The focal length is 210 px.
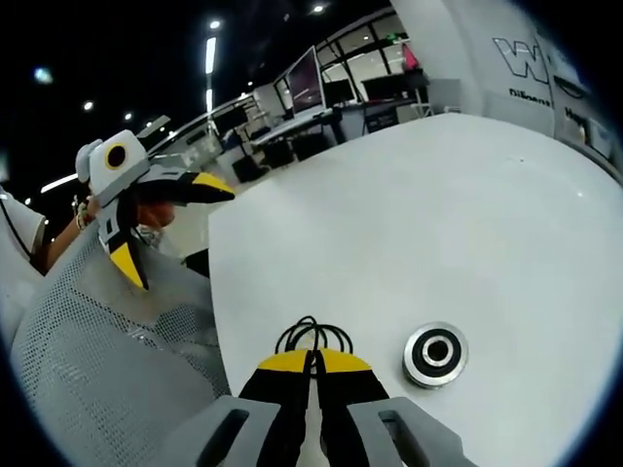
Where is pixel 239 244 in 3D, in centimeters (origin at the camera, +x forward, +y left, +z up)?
(30.2, 11.4, 0.2)

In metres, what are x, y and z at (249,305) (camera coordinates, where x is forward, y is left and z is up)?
(0.200, 0.067, -0.061)

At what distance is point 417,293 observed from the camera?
149 mm

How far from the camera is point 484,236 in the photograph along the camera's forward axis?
0.159 m

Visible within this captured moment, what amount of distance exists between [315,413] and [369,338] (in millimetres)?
67

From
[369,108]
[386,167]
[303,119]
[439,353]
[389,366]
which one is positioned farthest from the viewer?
[369,108]

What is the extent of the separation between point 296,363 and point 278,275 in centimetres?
13.9

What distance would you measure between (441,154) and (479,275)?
30.7cm

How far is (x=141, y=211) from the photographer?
195 millimetres

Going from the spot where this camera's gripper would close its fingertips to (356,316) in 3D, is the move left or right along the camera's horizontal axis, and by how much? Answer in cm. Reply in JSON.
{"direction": "right", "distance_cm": 2.9}

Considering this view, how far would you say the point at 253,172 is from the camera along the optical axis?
10.968ft

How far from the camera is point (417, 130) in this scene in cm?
49.4

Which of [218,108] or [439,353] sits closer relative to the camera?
[439,353]

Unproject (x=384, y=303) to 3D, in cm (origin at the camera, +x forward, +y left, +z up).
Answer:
(15.4, -5.5, -4.6)

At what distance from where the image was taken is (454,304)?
12.8 centimetres

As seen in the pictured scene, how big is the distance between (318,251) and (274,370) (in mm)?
160

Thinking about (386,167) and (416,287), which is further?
(386,167)

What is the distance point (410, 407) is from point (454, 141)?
53.5 cm

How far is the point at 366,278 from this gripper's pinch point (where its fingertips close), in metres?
0.075

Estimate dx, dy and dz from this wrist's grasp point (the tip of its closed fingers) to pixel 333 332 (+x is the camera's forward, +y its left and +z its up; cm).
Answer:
(2.3, -1.0, -0.5)

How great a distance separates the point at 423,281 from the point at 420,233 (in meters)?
0.064

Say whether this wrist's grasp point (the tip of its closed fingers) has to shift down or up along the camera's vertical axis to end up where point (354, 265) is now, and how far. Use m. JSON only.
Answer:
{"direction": "up", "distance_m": 0.043}

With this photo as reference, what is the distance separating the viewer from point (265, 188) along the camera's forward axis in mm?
471

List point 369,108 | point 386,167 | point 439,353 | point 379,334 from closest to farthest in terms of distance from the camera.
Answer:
point 439,353, point 379,334, point 386,167, point 369,108

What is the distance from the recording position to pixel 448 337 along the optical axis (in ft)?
0.316

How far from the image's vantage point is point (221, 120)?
9.059 feet

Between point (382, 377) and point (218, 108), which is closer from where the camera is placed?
point (382, 377)
